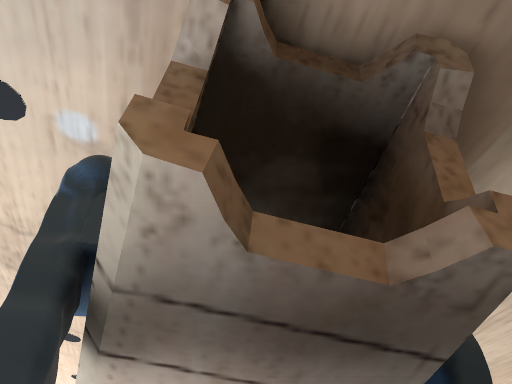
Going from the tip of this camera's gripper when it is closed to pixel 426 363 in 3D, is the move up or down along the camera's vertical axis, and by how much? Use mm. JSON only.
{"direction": "down", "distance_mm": 17}

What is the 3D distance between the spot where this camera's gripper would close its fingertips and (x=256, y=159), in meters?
0.025

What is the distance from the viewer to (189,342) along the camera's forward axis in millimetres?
79

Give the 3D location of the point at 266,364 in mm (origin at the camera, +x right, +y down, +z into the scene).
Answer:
(2, 34, 83)

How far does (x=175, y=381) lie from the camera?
90mm

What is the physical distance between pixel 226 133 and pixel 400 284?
0.243ft

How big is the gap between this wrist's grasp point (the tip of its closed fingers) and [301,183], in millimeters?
22

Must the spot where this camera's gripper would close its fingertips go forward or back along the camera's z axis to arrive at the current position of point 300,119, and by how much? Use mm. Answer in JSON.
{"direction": "back", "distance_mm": 19}

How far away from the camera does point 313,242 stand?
0.066 meters

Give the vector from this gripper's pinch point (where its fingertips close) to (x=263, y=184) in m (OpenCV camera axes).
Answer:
(0.002, -0.017, 0.004)

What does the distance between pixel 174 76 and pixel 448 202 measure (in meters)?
0.059

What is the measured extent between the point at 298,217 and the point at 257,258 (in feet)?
0.294

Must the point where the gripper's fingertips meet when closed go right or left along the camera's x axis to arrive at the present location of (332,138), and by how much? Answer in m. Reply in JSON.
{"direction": "right", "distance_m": 0.021}

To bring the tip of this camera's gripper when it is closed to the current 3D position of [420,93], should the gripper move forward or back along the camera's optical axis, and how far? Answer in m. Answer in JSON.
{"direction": "back", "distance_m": 0.033}

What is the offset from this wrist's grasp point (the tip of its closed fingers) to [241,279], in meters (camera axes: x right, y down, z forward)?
(-0.003, -0.001, -0.069)

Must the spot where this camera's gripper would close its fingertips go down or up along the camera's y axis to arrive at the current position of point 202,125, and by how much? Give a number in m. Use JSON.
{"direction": "up", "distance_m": 0.034}

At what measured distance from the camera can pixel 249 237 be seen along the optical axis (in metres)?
0.064

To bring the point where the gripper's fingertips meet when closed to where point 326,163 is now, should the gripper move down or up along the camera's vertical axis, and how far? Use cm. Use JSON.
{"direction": "up", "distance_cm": 2.3}

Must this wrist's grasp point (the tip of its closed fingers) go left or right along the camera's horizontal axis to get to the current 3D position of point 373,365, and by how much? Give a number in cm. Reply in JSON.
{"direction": "right", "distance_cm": 2.1}

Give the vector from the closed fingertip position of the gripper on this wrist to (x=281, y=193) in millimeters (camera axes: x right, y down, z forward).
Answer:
(8, -14, 7)
